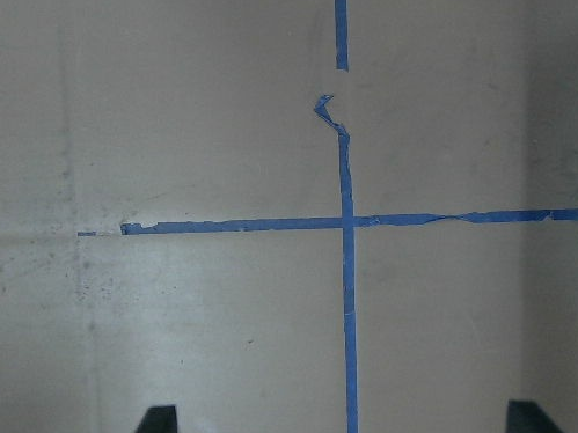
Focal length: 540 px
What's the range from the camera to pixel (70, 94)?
49.2 centimetres
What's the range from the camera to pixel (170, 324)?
50.8 centimetres
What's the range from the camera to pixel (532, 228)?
47.3 centimetres
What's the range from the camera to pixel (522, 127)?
46.5 centimetres
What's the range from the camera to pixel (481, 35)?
46.0 centimetres
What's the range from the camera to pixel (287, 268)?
49.4 centimetres
